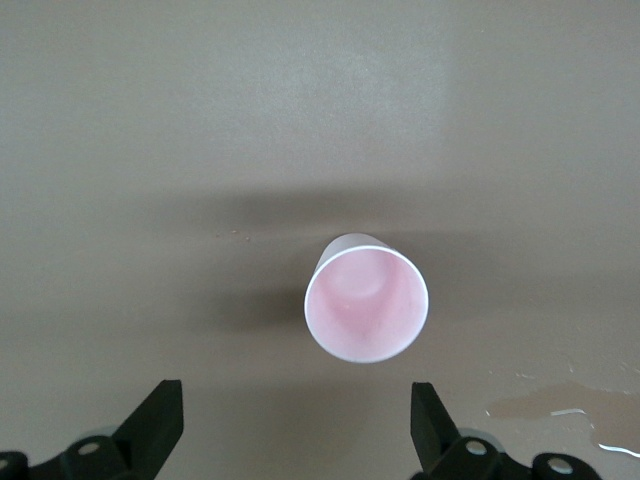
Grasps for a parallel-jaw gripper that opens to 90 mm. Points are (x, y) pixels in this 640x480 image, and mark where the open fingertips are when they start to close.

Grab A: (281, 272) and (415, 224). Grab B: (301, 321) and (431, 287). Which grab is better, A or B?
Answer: B

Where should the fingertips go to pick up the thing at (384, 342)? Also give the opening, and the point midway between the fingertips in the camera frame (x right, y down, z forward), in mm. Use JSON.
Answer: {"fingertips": [[299, 317], [429, 274]], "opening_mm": 90, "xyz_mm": [27, 34, 255]}

